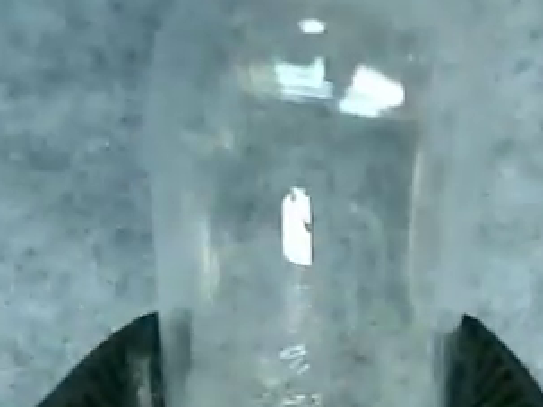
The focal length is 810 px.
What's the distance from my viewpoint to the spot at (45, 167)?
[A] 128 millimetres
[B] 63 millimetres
A
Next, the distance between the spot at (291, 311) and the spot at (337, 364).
12 millimetres.
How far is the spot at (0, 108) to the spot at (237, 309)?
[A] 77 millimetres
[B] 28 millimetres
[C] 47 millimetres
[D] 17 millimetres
C
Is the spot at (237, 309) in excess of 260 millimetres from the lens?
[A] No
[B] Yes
A
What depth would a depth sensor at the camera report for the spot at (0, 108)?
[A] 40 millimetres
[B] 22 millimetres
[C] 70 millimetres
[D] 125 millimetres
D
